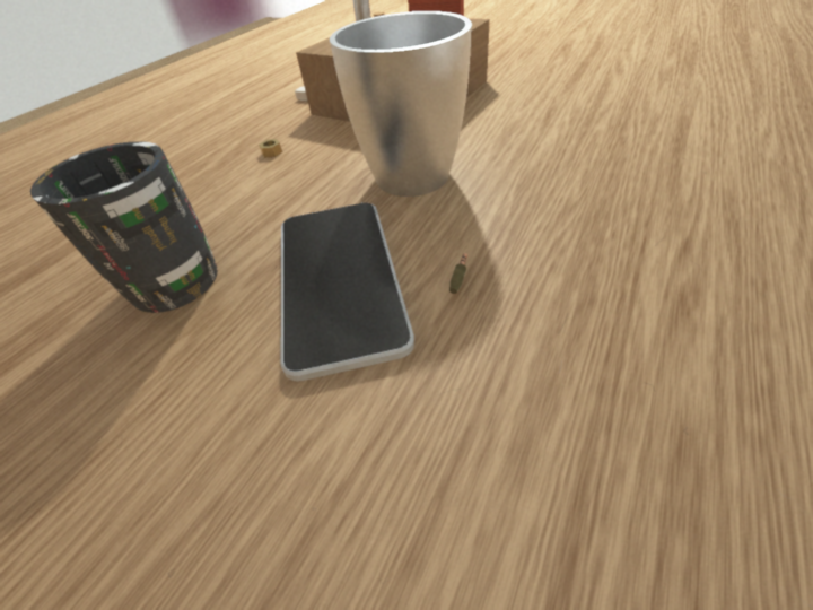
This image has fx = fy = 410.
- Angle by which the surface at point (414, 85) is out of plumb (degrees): 3
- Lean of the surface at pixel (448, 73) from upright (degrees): 3
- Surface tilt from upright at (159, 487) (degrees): 90
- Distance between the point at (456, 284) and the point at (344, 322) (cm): 7
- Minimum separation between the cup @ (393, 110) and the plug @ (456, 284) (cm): 8
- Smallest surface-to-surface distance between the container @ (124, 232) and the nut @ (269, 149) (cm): 15
